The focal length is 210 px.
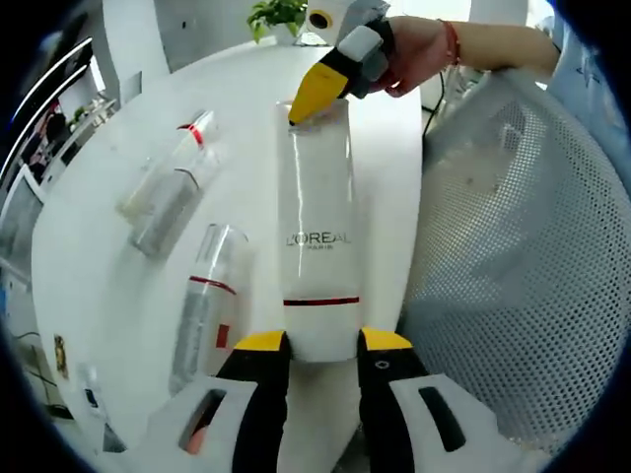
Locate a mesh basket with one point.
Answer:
(513, 276)

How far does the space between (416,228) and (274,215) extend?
0.118 meters

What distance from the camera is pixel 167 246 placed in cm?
14.9

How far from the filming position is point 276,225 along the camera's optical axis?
0.531ft

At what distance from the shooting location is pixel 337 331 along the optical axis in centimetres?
10.4

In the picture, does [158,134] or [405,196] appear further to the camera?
[158,134]

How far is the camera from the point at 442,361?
0.352 ft

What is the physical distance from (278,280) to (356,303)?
0.057 meters

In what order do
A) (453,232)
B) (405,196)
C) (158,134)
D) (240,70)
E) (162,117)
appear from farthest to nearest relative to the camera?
(240,70) > (162,117) > (158,134) > (405,196) > (453,232)

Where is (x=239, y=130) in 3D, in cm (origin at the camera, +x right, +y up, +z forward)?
(-10.5, 13.8, 23.4)

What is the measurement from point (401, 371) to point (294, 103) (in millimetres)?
155

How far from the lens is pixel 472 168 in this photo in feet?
0.504

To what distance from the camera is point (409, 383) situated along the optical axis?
56mm

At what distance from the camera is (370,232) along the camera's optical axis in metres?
0.160

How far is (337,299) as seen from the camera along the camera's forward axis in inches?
4.27

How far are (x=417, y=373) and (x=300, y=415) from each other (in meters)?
0.083

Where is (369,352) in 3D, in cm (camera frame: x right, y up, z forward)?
(2.2, -5.2, 8.2)

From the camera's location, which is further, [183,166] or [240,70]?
[240,70]
